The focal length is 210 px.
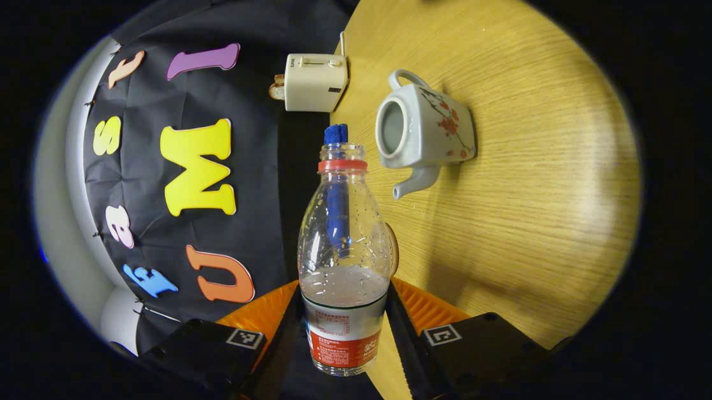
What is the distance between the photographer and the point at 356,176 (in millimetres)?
109

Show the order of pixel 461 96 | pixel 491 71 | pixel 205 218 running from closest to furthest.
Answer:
pixel 491 71, pixel 461 96, pixel 205 218

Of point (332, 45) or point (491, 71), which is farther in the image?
point (332, 45)

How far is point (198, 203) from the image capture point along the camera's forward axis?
53.3 cm

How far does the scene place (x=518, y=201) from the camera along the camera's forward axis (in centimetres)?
9.2

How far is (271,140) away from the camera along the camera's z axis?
0.57 meters

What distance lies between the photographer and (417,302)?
0.322 feet

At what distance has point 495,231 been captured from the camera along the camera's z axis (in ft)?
0.37

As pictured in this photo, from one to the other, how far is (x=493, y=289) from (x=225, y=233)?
0.72m

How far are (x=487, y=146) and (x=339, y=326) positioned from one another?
0.16 meters

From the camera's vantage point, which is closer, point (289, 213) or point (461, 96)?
point (461, 96)

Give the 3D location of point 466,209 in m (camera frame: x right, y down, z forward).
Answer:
(0.085, 0.009, 0.139)

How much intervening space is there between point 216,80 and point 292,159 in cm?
43.9

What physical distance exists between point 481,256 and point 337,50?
67.0cm

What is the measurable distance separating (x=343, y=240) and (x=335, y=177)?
0.04m

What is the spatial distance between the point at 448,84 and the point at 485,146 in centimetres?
7.4

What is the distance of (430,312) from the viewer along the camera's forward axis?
8.6 centimetres

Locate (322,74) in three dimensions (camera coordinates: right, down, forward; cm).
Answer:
(-7.4, -33.5, 38.4)

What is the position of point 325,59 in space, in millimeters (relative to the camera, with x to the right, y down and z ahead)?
(-68, -392, 380)

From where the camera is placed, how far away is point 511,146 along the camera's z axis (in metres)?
0.09

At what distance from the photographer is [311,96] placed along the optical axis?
447 mm

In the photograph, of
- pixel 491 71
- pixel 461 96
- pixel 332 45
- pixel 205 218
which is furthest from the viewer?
pixel 205 218
